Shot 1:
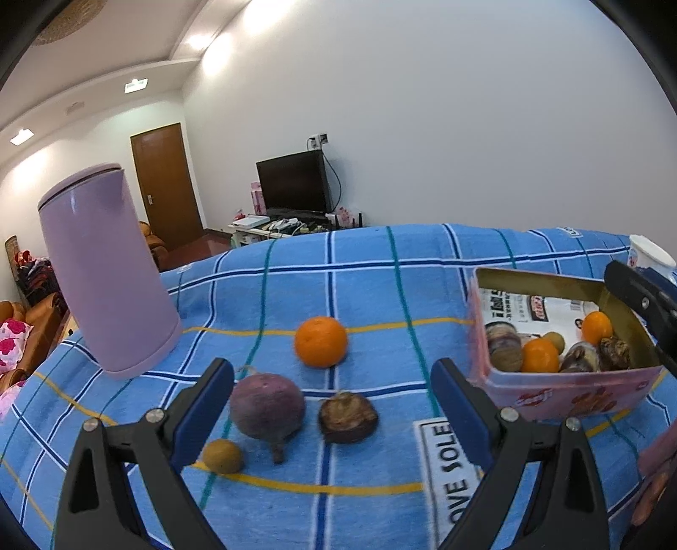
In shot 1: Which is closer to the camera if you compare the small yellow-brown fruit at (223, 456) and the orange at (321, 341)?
small yellow-brown fruit
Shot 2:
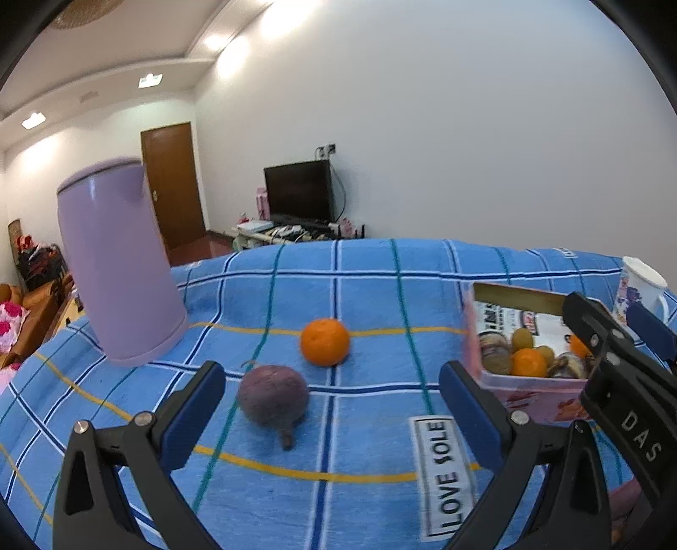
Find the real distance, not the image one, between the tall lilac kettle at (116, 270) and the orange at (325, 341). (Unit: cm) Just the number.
22.9
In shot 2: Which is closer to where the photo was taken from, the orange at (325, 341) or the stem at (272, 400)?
stem
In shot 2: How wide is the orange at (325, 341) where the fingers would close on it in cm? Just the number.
4.6
